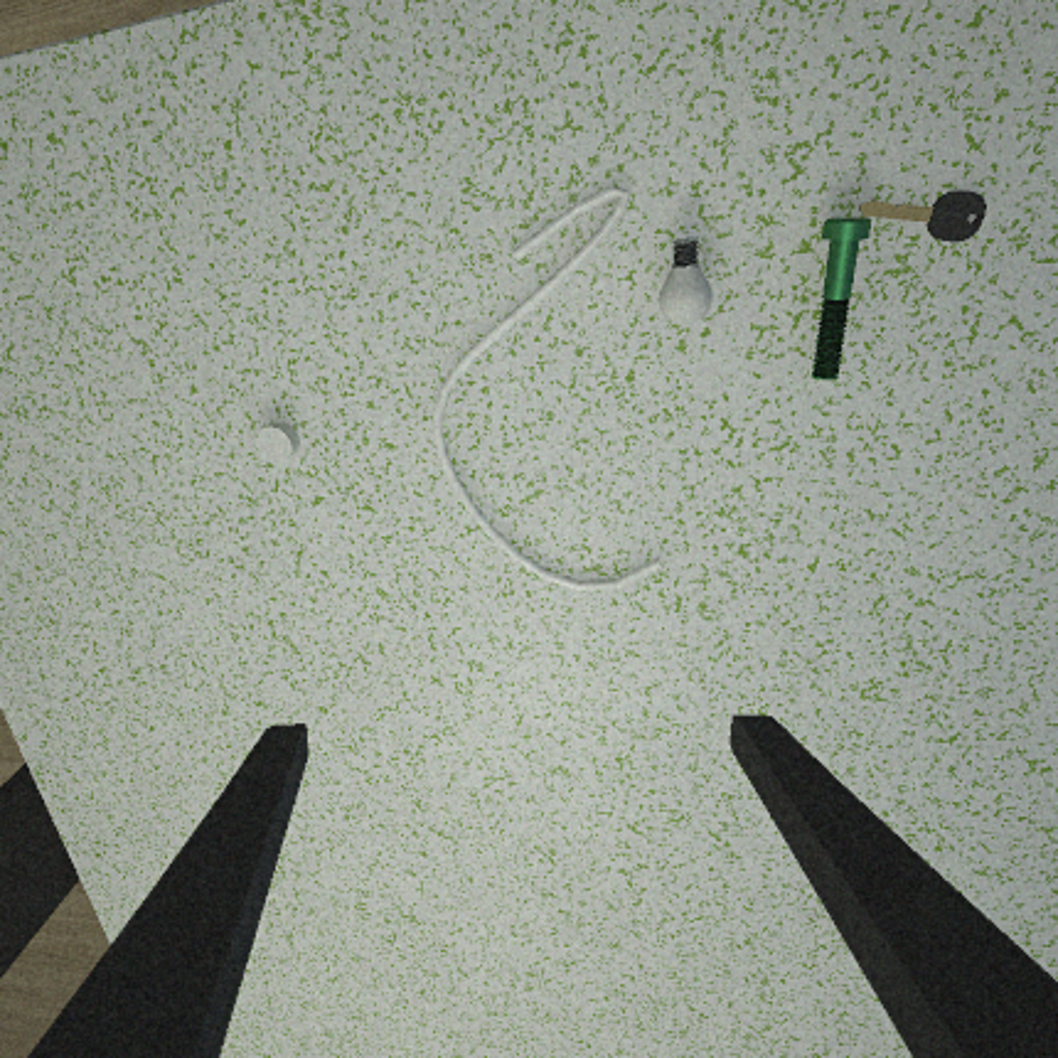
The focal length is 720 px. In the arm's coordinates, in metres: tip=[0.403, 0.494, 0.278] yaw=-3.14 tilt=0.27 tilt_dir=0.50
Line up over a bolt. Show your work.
Bolt: at (837, 291)
Spot straight below the gripper: (600, 353)
Gap right in the image ≈ 0.102 m
Gap up in the image ≈ 0.036 m
Image right, in the arm's axes = (cos(yaw), sin(yaw)) = (cos(-3.14), sin(-3.14)) = (-1.000, -0.002)
Image up, in the arm's axes = (-sin(yaw), cos(yaw)) = (0.002, -1.000)
Move = gap right · image right + gap up · image up = 0.102 · (-1.000, -0.002) + 0.036 · (0.002, -1.000) = (-0.102, -0.036) m
Target = tip + move = (0.403, 0.494) + (-0.102, -0.036) = (0.301, 0.458) m
Length of the move = √((-0.102)² + (-0.036)²) = 0.108 m
Lined up already (within 0.02 m)? 0.108 ≥ 0.02, so no
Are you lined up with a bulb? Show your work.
Bulb: at (685, 286)
Spot straight below the gripper: (600, 353)
Gap right in the image ≈ 0.036 m
Gap up in the image ≈ 0.037 m
Image right, in the arm's axes = (cos(yaw), sin(yaw)) = (cos(-3.14), sin(-3.14)) = (-1.000, -0.002)
Image up, in the arm's axes = (-sin(yaw), cos(yaw)) = (0.002, -1.000)
Move = gap right · image right + gap up · image up = 0.036 · (-1.000, -0.002) + 0.037 · (0.002, -1.000) = (-0.036, -0.037) m
Target = tip + move = (0.403, 0.494) + (-0.036, -0.037) = (0.367, 0.457) m
Length of the move = √((-0.036)² + (-0.037)²) = 0.052 m
Lined up (within 0.02 m)? 0.052 ≥ 0.02, so no
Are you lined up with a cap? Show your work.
Cap: at (276, 441)
Spot straight below the gripper: (600, 353)
Gap right in the image ≈ -0.179 m
Gap up in the image ≈ -0.056 m
Image right, in the arm's axes = (cos(yaw), sin(yaw)) = (cos(-3.14), sin(-3.14)) = (-1.000, -0.002)
Image up, in the arm's axes = (-sin(yaw), cos(yaw)) = (0.002, -1.000)
Move = gap right · image right + gap up · image up = -0.179 · (-1.000, -0.002) + (-0.056) · (0.002, -1.000) = (0.179, 0.056) m
Target = tip + move = (0.403, 0.494) + (0.179, 0.056) = (0.582, 0.550) m
Length of the move = √(0.179² + 0.056²) = 0.188 m
Lined up (within 0.02 m)? 0.188 ≥ 0.02, so no
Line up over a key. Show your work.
Key: at (938, 215)
Spot straight below the gripper: (600, 353)
Gap right in the image ≈ 0.139 m
Gap up in the image ≈ 0.067 m
Image right, in the arm's axes = (cos(yaw), sin(yaw)) = (cos(-3.14), sin(-3.14)) = (-1.000, -0.002)
Image up, in the arm's axes = (-sin(yaw), cos(yaw)) = (0.002, -1.000)
Move = gap right · image right + gap up · image up = 0.139 · (-1.000, -0.002) + 0.067 · (0.002, -1.000) = (-0.139, -0.067) m
Target = tip + move = (0.403, 0.494) + (-0.139, -0.067) = (0.264, 0.427) m
Length of the move = √((-0.139)² + (-0.067)²) = 0.154 m
Lined up already (within 0.02 m)? 0.154 ≥ 0.02, so no
